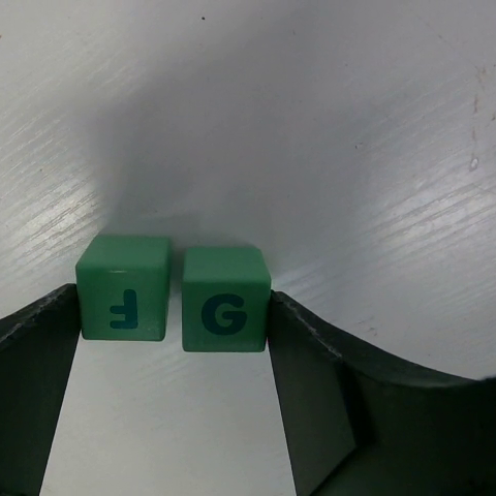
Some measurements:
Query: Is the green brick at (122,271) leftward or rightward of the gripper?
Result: left
